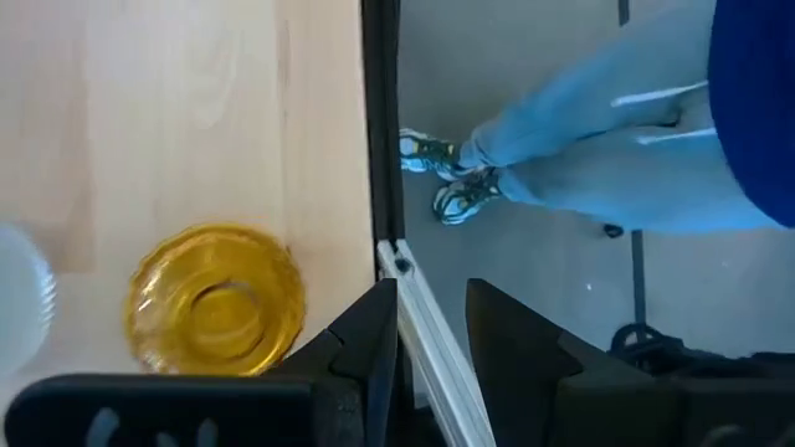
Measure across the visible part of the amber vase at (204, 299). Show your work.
Real size ≈ 5.9 cm
Edge pixels: (126, 299), (304, 299)
Size in the image = 304 - 126 = 178 px
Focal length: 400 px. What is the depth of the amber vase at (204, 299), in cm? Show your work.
Distance = focal length × real size / size in the image = 400 × 5.9 / 178 = 13.3 cm
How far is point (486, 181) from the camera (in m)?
1.276
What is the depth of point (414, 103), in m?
1.233
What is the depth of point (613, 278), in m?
1.627
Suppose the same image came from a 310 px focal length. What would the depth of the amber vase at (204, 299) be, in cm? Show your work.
Distance = focal length × real size / size in the image = 310 × 5.9 / 178 = 10.3 cm
